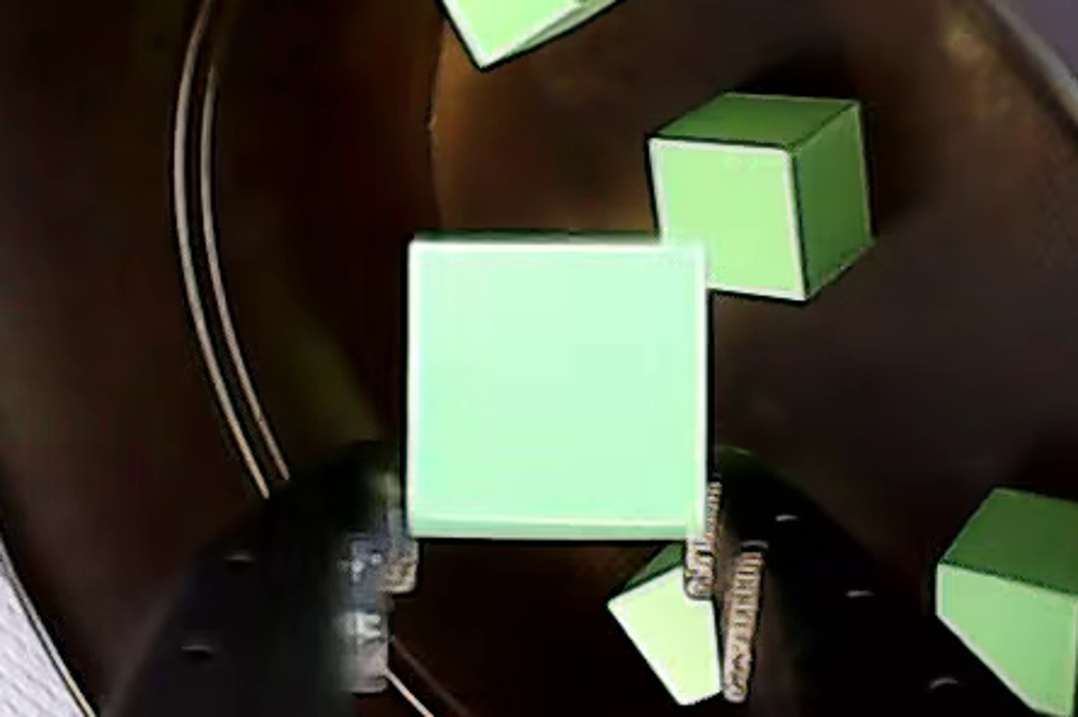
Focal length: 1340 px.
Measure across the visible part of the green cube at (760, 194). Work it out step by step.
True size ≈ 2.9 cm
Edge pixels: (760, 95), (760, 294)
Size in the image = 294 - 95 = 199 px
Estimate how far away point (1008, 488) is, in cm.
19.7
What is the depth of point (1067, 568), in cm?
17.5
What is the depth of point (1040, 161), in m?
0.17
